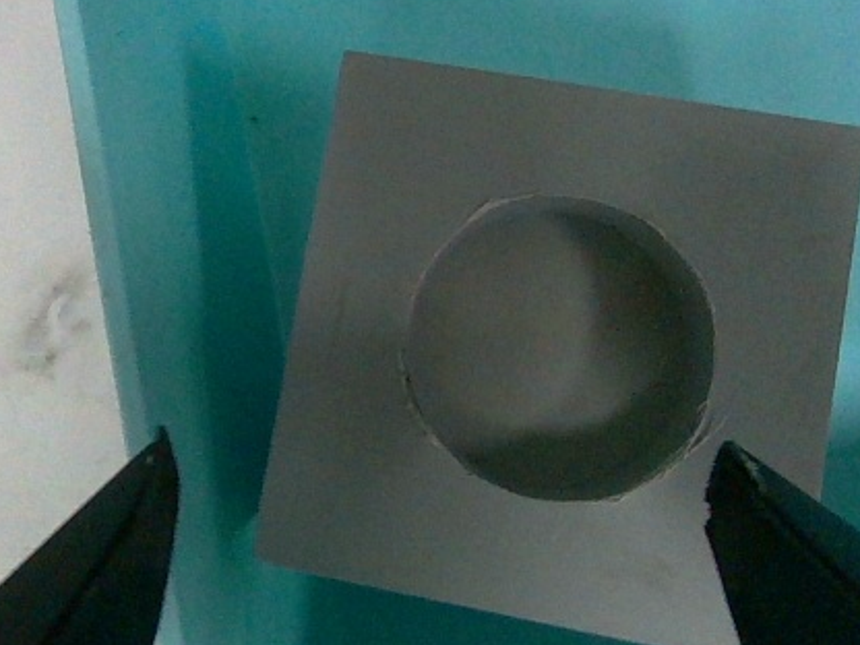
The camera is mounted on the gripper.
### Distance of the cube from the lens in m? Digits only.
0.137

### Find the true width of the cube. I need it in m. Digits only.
0.086

